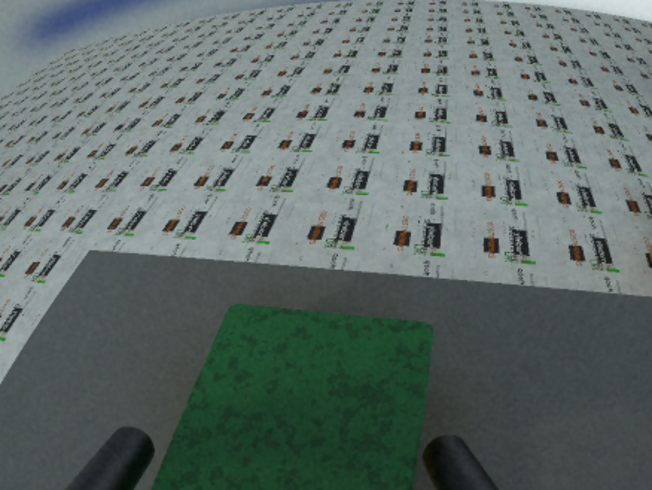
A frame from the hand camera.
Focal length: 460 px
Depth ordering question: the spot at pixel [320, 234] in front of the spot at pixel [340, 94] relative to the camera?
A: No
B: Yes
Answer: B: Yes
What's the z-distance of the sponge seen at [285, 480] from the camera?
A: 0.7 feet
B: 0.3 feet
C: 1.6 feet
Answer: B: 0.3 feet
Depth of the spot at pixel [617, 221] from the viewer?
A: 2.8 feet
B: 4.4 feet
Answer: B: 4.4 feet
